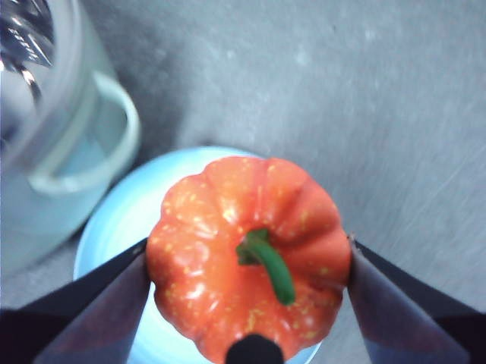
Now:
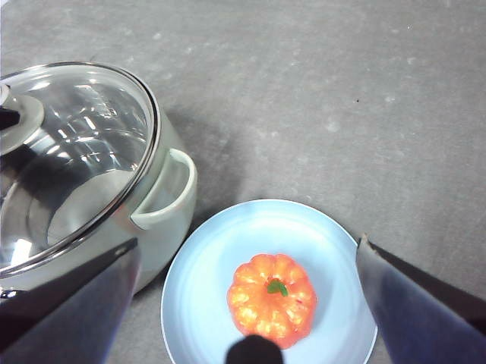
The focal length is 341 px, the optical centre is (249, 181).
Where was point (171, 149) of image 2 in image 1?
[96, 75]
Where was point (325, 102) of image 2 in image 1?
[296, 22]
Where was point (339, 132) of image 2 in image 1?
[309, 66]
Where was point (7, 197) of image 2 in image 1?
out of view
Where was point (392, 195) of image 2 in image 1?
[357, 155]
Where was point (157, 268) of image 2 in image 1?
[68, 233]
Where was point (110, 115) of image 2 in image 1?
out of view
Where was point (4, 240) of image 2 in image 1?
out of view
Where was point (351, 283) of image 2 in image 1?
hidden
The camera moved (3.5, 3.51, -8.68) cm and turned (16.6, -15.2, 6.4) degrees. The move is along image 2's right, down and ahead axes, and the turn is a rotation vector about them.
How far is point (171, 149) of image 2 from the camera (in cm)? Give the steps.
Same point in image 1: (96, 75)
Lens distortion: small
Without the rotation = (96, 75) rotated by (-16.6, 15.2, -6.4) degrees = (195, 192)
Disparity in y = 192 - 149 = 43 px
Pixels from centre = 192 - 181 = 11 px
Depth = (focal length × move down - pixels from centre × move ahead) / disparity = (341 × 3.51 - 11 × (-8.68)) / 43 = (1196.91 - (-95.48)) / 43 = 1292.39 / 43 = 30.1 cm
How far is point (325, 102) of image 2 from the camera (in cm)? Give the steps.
Same point in image 1: (296, 22)
Lens distortion: small
Without the rotation = (296, 22) rotated by (-16.6, 15.2, -6.4) degrees = (373, 116)
Disparity in x = 373 - 325 = 48 px
Pixels from centre = 373 - 249 = 124 px
Depth = (focal length × move right - pixels from centre × move ahead) / disparity = (341 × 3.5 - 124 × (-8.68)) / 48 = (1193.5 - (-1076.32)) / 48 = 2269.82 / 48 = 47.3 cm
